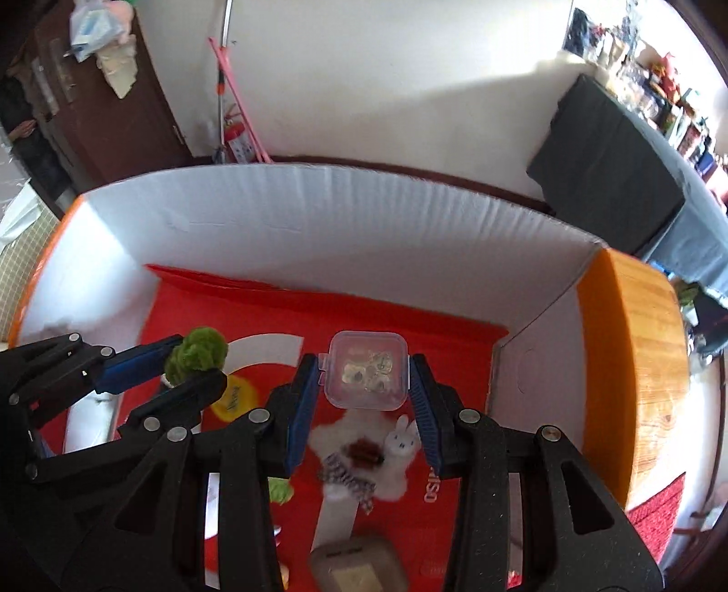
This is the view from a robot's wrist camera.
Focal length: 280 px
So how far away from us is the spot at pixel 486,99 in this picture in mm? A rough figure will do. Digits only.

766

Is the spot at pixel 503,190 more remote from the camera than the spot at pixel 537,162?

Yes

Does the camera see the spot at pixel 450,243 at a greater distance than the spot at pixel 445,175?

No

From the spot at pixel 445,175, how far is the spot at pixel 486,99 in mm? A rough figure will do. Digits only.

416

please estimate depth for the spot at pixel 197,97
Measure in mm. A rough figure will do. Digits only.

958

